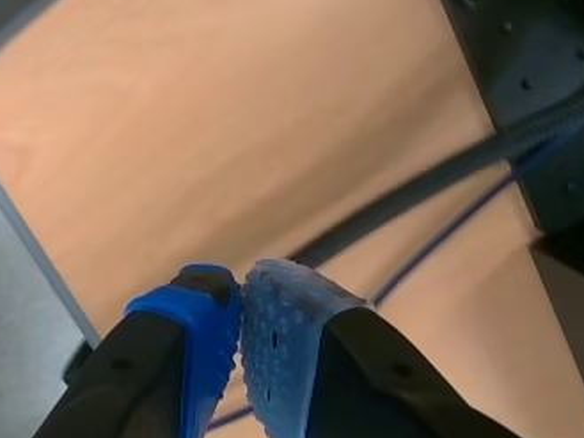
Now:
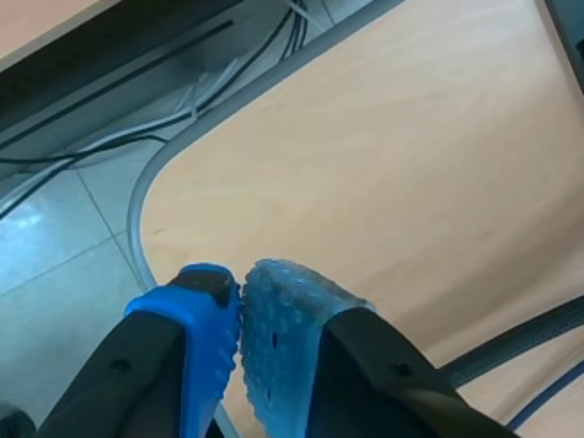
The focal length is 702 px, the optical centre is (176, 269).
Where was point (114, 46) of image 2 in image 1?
out of view
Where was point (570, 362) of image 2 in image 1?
[424, 239]
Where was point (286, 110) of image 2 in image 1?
out of view
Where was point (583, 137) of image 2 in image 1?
[425, 6]
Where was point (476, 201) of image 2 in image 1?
[324, 78]
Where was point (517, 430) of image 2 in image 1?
[377, 310]
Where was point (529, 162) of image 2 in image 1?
[375, 35]
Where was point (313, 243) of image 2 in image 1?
[162, 131]
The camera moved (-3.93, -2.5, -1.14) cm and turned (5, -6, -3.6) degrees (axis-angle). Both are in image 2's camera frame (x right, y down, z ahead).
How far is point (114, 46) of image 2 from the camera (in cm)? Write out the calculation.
Same point in image 1: out of view, so can't triangulate
Estimated depth ≈ 52.3 cm
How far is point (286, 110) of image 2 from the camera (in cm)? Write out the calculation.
Same point in image 1: out of view, so can't triangulate
Estimated depth ≈ 36.1 cm
